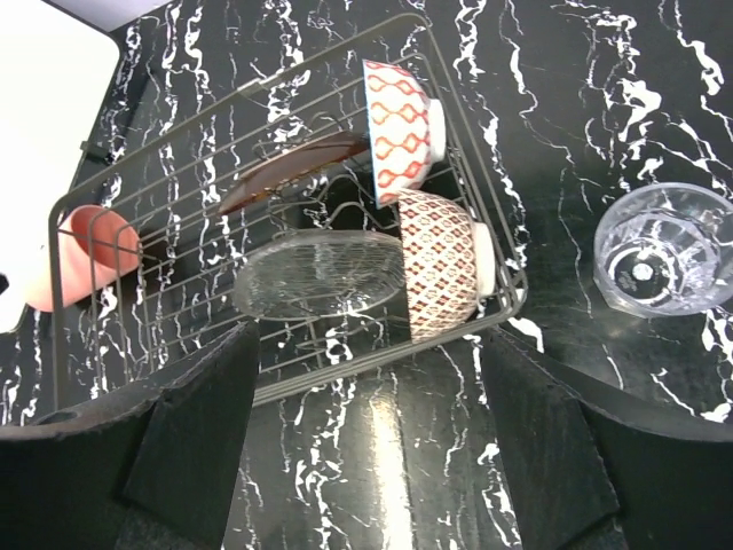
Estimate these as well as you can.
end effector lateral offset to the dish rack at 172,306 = Left by 22 cm.
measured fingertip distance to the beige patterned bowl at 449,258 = 15 cm.
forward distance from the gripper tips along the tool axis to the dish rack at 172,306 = 23 cm.
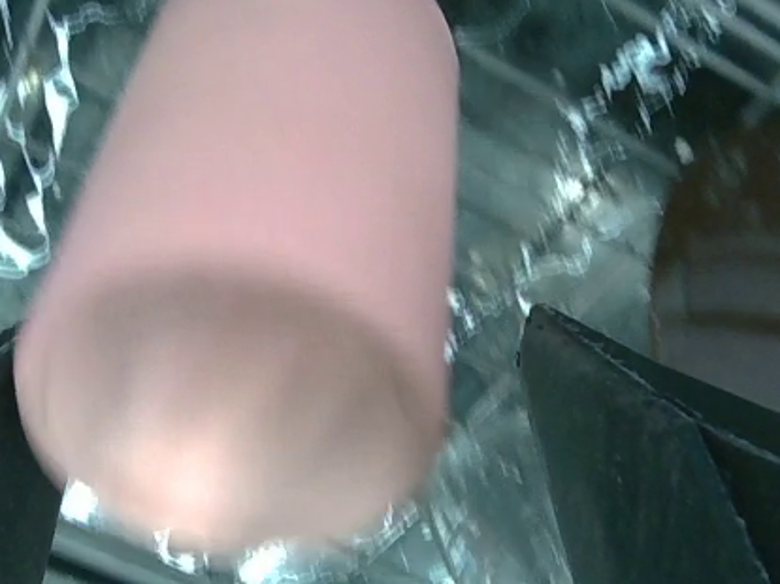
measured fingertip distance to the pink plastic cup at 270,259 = 6 cm.
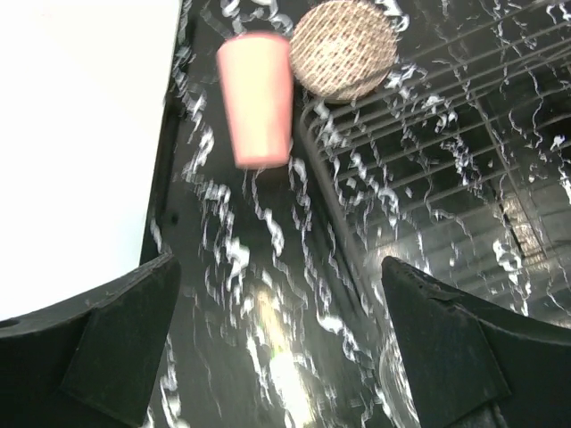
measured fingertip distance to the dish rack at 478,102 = 39 cm.
